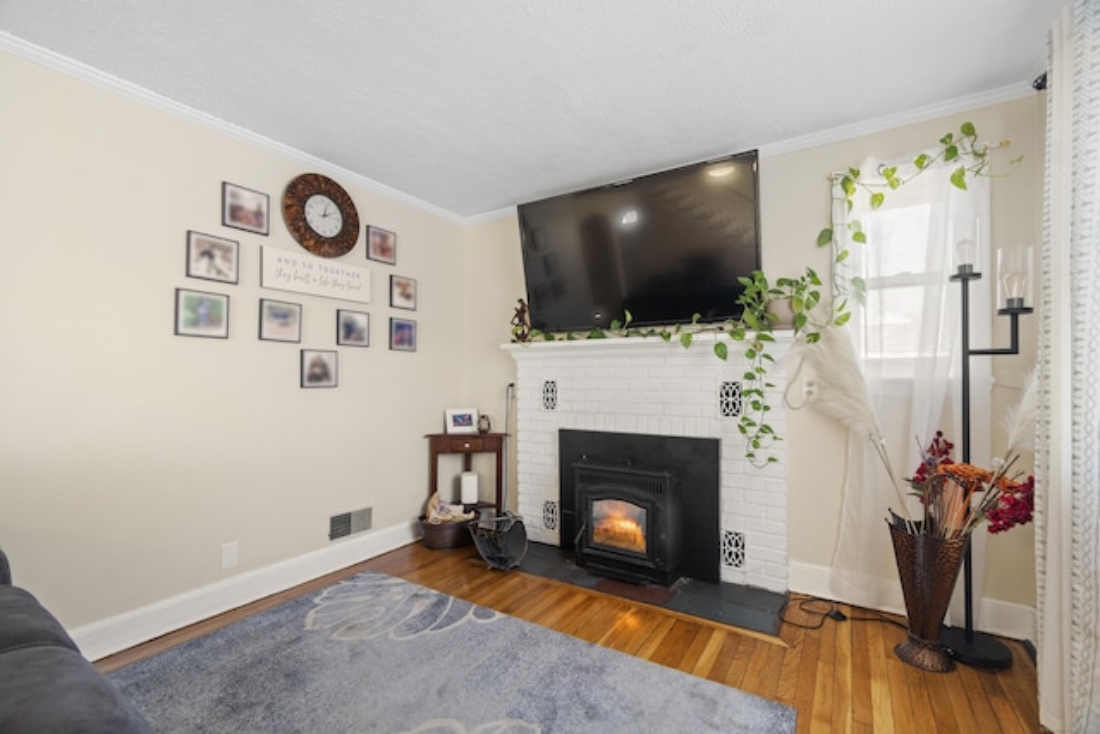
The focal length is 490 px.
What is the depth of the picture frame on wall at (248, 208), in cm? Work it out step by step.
Endpoints: (222, 182), (268, 235)
Actual size ~ 35.2 cm
Size in the image = sqrt((268 - 222)**2 + (235 - 182)**2) = 70 px
Distance = focal length * actual size / size in the image = 490 * 35.2 / 70 = 246.4 cm
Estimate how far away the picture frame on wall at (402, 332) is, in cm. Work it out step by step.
Endpoints: (402, 318), (402, 351)
Actual size ~ 22.3 cm
Size in the image = 351 - 318 = 33 px
Distance = focal length * actual size / size in the image = 490 * 22.3 / 33 = 331.1 cm
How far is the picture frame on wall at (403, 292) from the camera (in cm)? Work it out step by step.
Endpoints: (403, 275), (403, 309)
Actual size ~ 22.5 cm
Size in the image = 309 - 275 = 34 px
Distance = focal length * actual size / size in the image = 490 * 22.5 / 34 = 324.3 cm
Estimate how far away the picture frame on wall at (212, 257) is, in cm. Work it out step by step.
Endpoints: (187, 231), (237, 283)
Actual size ~ 34.5 cm
Size in the image = sqrt((237 - 187)**2 + (283 - 231)**2) = 72 px
Distance = focal length * actual size / size in the image = 490 * 34.5 / 72 = 234.8 cm
